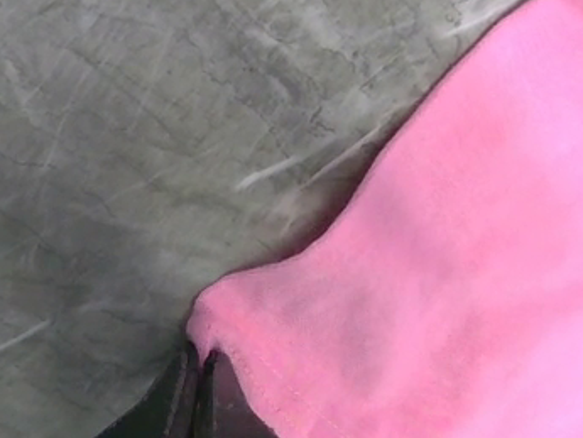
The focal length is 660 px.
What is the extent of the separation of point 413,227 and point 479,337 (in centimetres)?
3.8

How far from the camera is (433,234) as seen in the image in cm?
16.2

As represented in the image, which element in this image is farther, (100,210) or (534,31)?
(534,31)

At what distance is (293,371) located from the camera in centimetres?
15.7

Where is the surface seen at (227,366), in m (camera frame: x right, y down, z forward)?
(-0.013, 0.029, 0.130)

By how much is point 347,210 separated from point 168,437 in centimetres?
7.6

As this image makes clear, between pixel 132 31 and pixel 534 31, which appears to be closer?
pixel 132 31

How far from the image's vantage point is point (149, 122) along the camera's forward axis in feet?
0.43

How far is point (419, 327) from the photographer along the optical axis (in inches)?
6.56

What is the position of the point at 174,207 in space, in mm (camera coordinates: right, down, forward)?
(-24, -2, 137)

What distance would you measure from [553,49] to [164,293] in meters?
0.10

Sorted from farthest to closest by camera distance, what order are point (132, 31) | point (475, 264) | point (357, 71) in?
point (475, 264)
point (357, 71)
point (132, 31)

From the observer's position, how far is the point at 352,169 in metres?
0.15

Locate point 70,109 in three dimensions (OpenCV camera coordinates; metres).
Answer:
(-0.042, -0.021, 0.123)

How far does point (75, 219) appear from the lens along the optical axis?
129mm

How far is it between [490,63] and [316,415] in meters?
0.09

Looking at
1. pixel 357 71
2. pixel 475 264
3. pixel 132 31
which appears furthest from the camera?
pixel 475 264

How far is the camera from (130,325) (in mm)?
140

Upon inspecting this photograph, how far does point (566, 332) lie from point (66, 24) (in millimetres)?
148

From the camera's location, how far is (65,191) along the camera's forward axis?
12.7 centimetres

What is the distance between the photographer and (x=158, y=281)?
0.460 ft

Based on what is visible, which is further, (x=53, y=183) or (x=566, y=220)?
(x=566, y=220)
